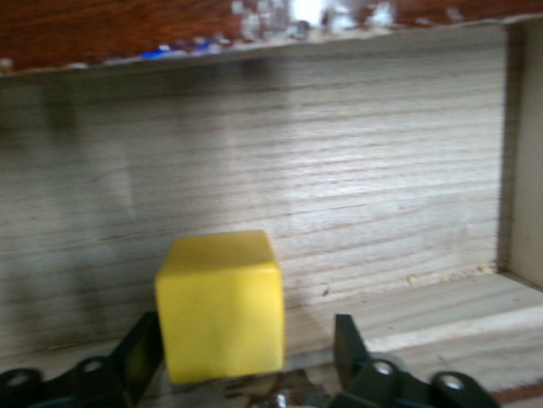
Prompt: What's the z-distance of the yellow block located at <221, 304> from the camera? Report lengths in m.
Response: 0.134 m.

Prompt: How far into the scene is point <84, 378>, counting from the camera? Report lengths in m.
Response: 0.104 m.

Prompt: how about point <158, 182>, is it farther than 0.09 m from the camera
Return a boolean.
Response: True

